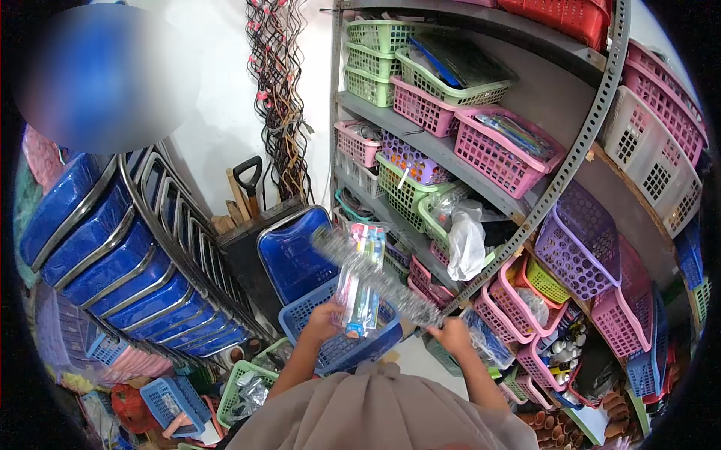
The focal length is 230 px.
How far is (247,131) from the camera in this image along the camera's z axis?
32.96 inches

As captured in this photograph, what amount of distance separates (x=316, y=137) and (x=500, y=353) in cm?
137.6

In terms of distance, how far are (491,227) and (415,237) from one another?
0.373 m

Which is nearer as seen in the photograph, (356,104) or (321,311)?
(321,311)

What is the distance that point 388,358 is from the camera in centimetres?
123.9

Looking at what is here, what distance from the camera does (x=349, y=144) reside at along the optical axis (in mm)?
1031

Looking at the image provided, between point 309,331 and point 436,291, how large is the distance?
725mm

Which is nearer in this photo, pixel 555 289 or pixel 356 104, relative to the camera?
pixel 555 289

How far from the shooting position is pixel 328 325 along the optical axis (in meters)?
0.433

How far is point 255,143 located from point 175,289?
72.2 centimetres

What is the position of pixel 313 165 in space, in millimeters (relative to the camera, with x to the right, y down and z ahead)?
(-296, -328, 1257)

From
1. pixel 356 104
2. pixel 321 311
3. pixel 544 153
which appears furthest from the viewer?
pixel 356 104

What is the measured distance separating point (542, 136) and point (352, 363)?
1.144m

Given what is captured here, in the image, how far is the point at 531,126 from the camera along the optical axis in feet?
2.101

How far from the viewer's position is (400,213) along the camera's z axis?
1.052 meters

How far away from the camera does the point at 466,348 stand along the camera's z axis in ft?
1.347

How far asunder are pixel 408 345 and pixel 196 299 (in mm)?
1176

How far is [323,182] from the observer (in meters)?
1.344

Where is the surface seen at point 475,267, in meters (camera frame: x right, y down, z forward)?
(0.306, 0.124, 0.585)

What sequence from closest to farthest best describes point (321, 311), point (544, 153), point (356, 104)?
point (321, 311)
point (544, 153)
point (356, 104)

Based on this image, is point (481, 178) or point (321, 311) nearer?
point (321, 311)

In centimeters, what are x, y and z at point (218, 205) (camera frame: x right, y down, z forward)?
(-68.5, -8.1, 91.3)

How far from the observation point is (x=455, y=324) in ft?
1.453
